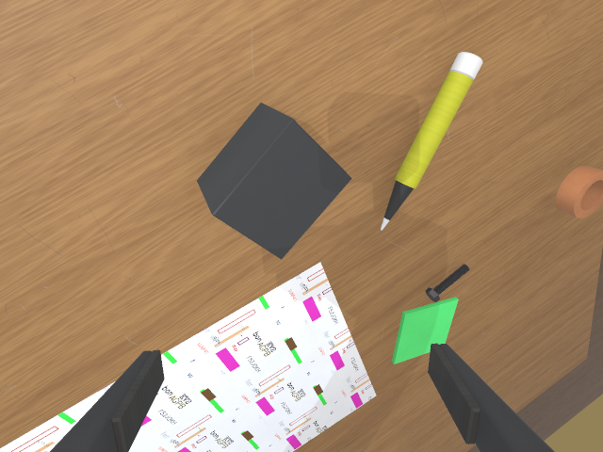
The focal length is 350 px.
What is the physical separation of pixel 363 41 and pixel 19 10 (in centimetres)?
16.8

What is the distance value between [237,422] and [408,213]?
0.24 metres

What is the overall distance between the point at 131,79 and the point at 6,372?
191 mm

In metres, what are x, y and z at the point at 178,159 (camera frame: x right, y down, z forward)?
(-0.069, -0.037, 0.199)

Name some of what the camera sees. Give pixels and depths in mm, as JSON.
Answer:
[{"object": "marker", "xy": [432, 129], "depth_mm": 241}, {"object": "tile", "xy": [423, 329], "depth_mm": 362}, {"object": "bolt", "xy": [446, 283], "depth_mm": 337}, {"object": "block", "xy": [271, 181], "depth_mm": 171}]

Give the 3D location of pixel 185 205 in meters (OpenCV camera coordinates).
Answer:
(-0.070, -0.012, 0.212)

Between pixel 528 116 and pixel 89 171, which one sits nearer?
pixel 89 171

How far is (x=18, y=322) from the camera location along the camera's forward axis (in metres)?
0.20

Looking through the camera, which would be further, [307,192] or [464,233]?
[464,233]

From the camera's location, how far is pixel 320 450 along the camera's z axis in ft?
1.30

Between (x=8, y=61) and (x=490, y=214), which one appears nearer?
(x=8, y=61)

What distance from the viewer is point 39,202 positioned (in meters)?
0.18

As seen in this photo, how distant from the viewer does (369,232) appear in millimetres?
280

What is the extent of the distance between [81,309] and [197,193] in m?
0.10

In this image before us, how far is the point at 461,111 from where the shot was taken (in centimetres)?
26.3

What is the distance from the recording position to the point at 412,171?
250 mm

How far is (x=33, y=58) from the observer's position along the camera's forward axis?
15.6cm

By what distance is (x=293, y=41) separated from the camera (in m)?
0.20
